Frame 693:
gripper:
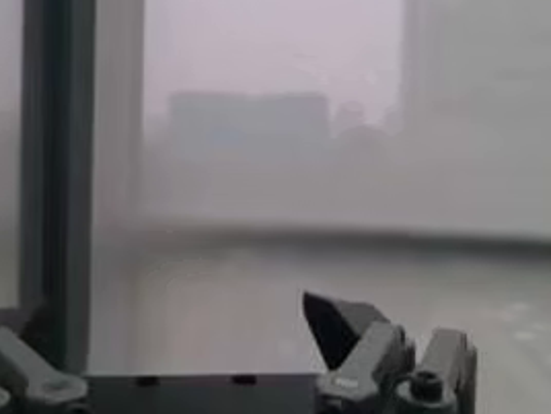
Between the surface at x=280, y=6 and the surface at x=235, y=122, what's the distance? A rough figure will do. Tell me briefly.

Around 16 cm.

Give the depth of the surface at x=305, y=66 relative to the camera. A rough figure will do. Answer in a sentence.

The surface at x=305, y=66 sits about 86 cm away.

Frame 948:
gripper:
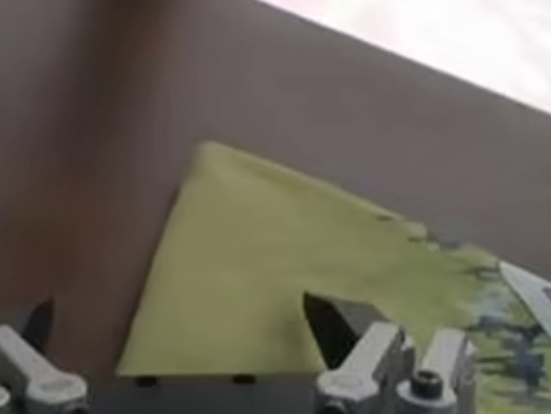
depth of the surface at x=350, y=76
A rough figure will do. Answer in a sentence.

It's about 44 cm away.

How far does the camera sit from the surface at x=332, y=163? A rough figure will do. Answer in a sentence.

I'd say 35 cm.

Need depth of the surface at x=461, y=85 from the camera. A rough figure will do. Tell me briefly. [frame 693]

About 86 cm.

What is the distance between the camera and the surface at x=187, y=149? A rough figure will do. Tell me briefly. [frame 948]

Roughly 31 cm from the viewpoint.

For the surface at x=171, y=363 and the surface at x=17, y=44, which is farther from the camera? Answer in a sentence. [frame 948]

The surface at x=17, y=44 is further away.

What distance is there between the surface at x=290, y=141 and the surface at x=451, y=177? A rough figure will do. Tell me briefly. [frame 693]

Looks like 20 cm.

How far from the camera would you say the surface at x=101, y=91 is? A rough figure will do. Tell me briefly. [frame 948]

32 cm.

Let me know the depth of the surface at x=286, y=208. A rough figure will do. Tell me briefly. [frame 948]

Looks like 30 cm.

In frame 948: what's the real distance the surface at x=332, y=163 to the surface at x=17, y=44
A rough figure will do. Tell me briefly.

Around 17 cm, point to point.

